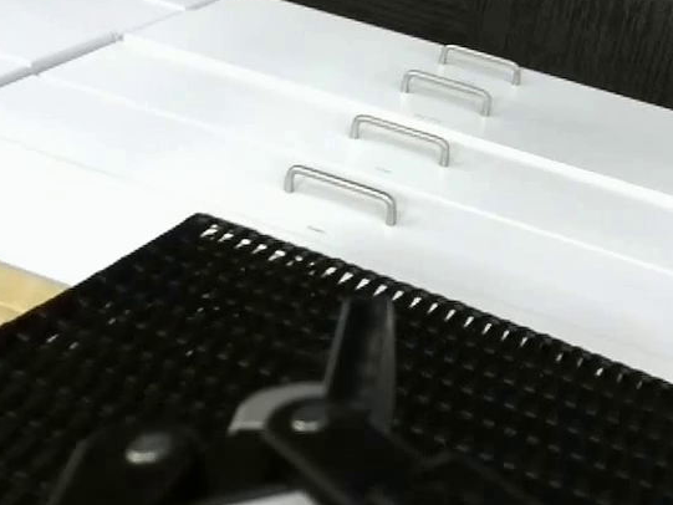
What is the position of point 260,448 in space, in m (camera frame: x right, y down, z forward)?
(-0.009, 0.025, 0.119)

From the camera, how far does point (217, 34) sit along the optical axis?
3.884 ft

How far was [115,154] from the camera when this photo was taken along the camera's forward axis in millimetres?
878

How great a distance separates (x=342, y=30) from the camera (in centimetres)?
125.5

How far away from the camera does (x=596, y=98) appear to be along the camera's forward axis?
1.143 metres

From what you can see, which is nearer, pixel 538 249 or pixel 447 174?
pixel 538 249

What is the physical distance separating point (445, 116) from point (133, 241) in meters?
0.426

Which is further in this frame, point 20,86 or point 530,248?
point 20,86

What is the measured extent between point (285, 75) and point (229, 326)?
26.79 inches

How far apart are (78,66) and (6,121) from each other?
161 mm

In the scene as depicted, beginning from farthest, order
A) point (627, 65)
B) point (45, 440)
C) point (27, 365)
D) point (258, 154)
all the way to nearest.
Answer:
point (627, 65) → point (258, 154) → point (27, 365) → point (45, 440)

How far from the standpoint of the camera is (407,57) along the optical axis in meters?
1.199

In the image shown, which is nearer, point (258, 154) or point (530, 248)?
point (530, 248)

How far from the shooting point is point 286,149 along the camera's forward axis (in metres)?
0.922

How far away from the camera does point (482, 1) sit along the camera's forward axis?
51.58 inches

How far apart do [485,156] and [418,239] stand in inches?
8.04

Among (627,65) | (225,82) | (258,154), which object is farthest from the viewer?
(627,65)

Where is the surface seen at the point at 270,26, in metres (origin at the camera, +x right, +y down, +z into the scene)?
(-0.084, -0.301, 1.238)

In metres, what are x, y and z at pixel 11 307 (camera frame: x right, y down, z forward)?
(-0.225, 0.039, 0.684)

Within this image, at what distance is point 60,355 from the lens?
0.420m

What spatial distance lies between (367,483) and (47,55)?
40.87 inches

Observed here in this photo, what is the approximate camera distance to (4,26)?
1121mm

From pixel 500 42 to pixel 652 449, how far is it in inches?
39.46
